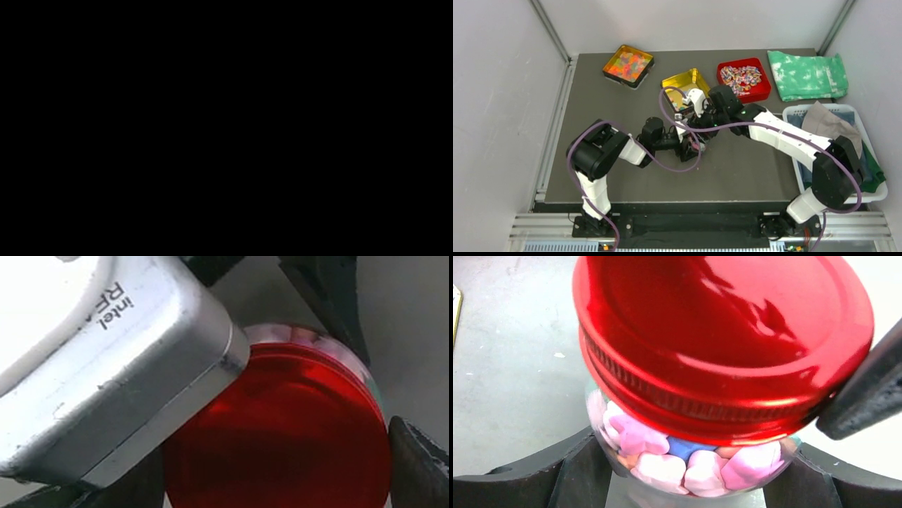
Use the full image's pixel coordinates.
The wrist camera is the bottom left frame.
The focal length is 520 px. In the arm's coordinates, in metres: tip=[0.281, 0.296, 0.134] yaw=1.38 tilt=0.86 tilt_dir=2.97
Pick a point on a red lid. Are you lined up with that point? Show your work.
Red lid: pixel (280, 476)
Going straight down, the gripper lands at: (278, 430)
Gap right in the picture ≈ 0.001 m
Gap up in the picture ≈ -0.011 m
Picture right, in the arm's axes = (cos(yaw), sin(yaw)) = (cos(1.38), sin(1.38)) = (0.190, 0.982)
Picture up, in the arm's axes = (-sin(yaw), cos(yaw)) = (-0.982, 0.190)
Move = gap right × picture right + gap up × picture up = 0.001 × (0.190, 0.982) + (-0.011) × (-0.982, 0.190) = (0.011, -0.001) m
New position = tip + move = (0.281, 0.296) + (0.011, -0.001) = (0.292, 0.295) m
Distance to move = √(0.011² + (-0.001)²) = 0.011 m
Lined up (within 0.02 m)? 0.011 < 0.02, so yes
